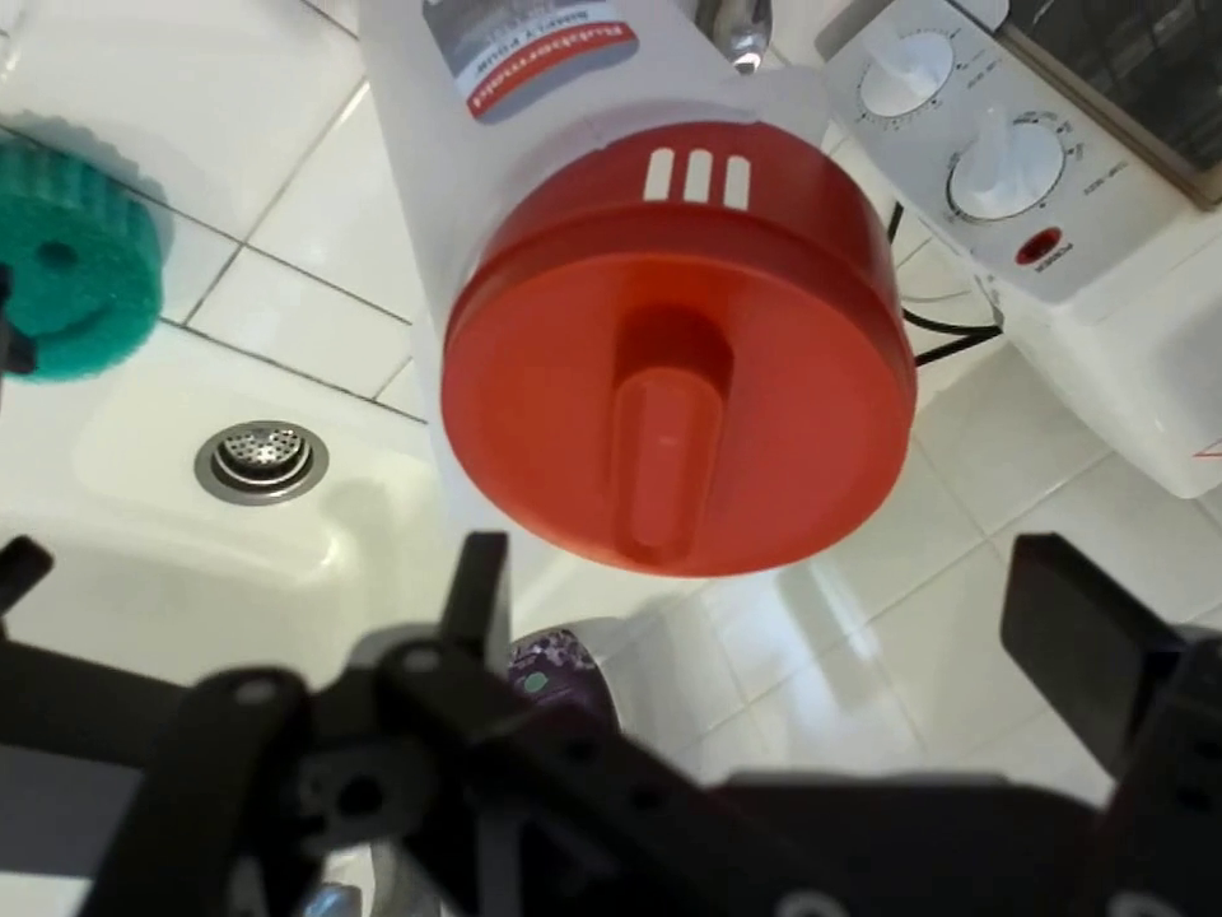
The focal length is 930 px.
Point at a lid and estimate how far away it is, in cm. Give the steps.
Location: (679, 361)
Edge pixels: (444, 406), (896, 308)
Span in pixels = √((896 − 444)² + (406 − 308)²) = 463 px
Physical span ≈ 11.2 cm
Distance = focal length × physical span ÷ span in pixels = 930 × 11.2 ÷ 463 = 22.5 cm
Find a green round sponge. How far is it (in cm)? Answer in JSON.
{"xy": [5, 201], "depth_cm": 35.3}
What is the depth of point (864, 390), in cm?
21.5
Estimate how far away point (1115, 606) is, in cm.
12.9
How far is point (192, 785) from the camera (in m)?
0.092
